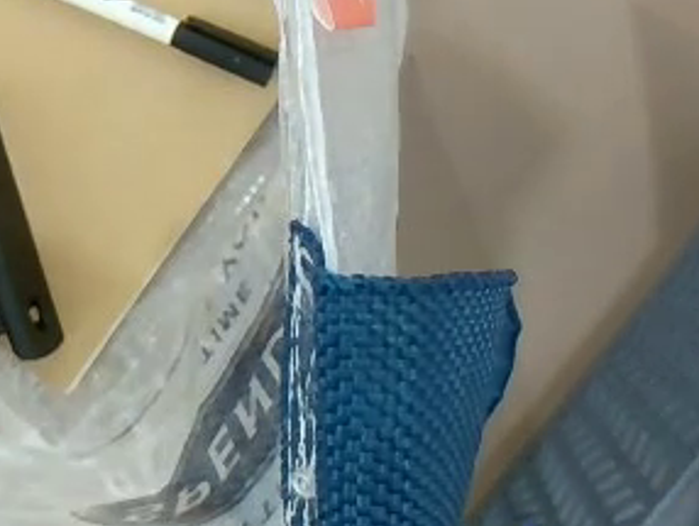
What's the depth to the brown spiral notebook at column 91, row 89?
336 millimetres
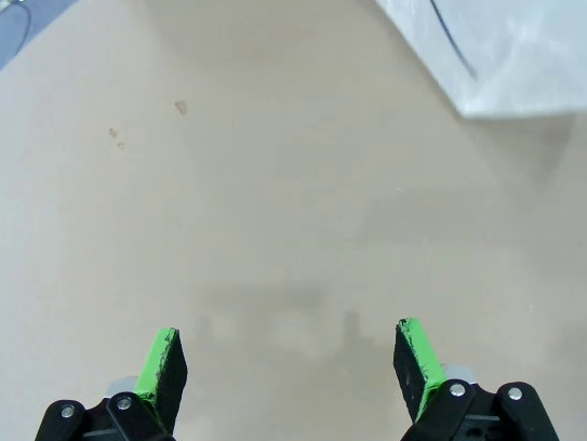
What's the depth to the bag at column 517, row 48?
253 millimetres
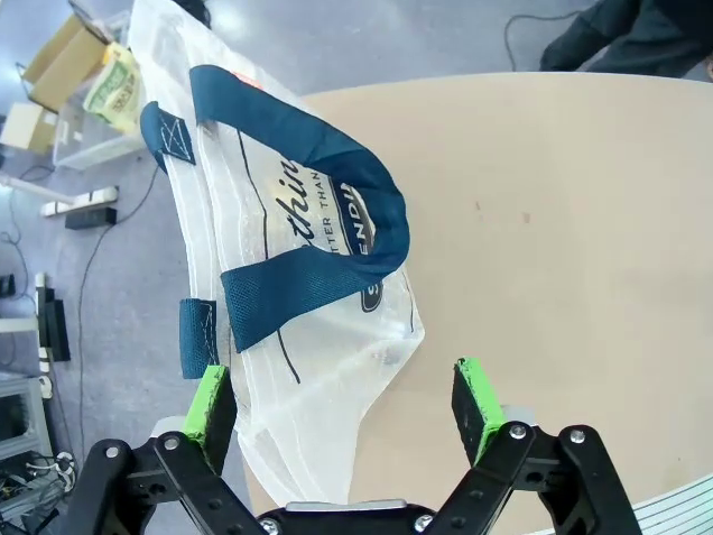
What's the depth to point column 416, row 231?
458 millimetres
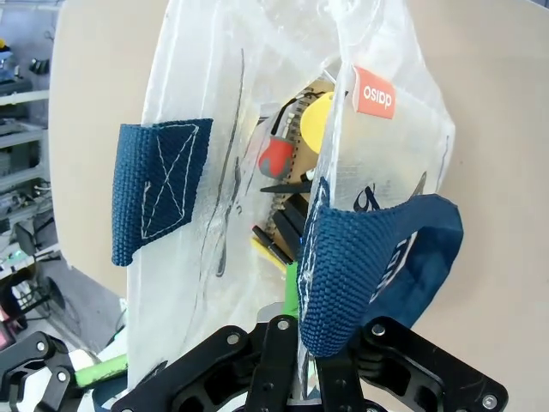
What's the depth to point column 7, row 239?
1637 millimetres
